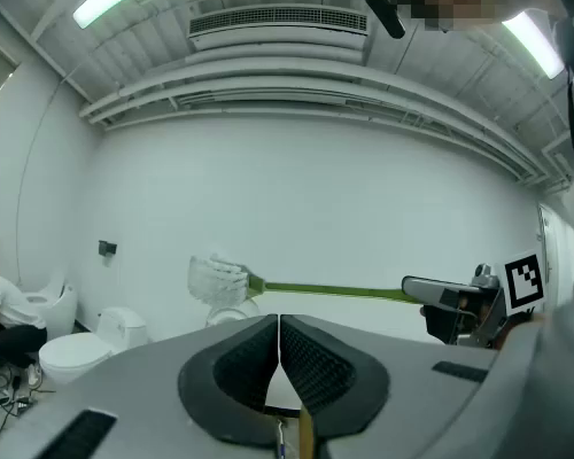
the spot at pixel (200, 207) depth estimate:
1.27 metres
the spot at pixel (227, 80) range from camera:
1.10 metres
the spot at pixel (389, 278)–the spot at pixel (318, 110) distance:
1.48 metres
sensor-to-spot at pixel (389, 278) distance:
1.14 metres
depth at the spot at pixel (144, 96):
1.14 metres
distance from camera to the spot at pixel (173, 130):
1.46 metres
